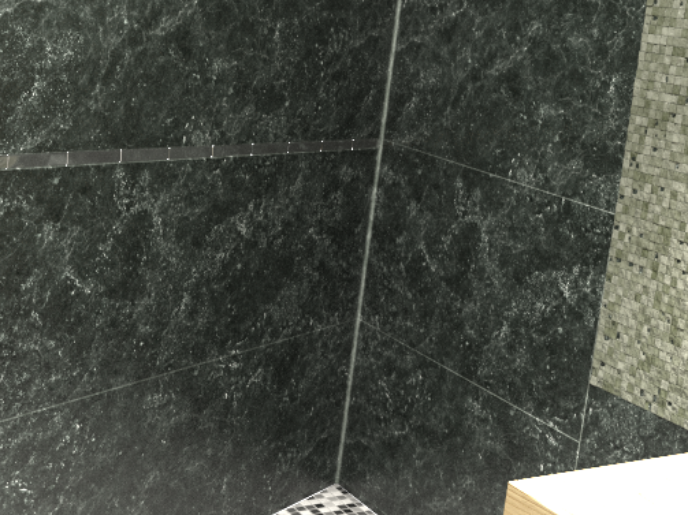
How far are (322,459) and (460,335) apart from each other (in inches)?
28.2

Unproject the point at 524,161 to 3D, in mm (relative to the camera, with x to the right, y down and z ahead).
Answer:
(449, -239, 2957)

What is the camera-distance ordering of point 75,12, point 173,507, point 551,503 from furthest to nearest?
1. point 173,507
2. point 75,12
3. point 551,503

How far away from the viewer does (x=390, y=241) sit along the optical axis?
3.50 m

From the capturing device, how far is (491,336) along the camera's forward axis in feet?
10.1

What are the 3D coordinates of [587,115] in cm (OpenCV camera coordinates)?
(57, -33, 275)

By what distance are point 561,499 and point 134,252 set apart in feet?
4.13

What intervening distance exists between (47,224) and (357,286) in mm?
1235

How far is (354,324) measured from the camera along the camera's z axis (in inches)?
144

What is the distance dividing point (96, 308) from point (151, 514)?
609 mm

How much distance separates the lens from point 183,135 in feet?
9.33

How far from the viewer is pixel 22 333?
2588 mm

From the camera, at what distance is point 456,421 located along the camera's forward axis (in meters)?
3.22

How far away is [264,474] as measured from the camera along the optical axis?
3.43 m

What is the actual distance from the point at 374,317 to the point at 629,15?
1325 millimetres

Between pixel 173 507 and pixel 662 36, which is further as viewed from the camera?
pixel 173 507

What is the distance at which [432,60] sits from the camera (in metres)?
3.31

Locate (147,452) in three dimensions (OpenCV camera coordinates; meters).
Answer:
(-0.46, 0.46, 3.00)

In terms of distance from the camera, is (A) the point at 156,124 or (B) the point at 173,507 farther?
(B) the point at 173,507

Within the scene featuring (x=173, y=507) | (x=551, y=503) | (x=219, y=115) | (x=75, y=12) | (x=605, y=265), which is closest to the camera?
(x=551, y=503)

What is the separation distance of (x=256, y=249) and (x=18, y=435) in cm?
78

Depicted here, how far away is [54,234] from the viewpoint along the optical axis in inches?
102

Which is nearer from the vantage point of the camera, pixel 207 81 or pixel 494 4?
pixel 207 81
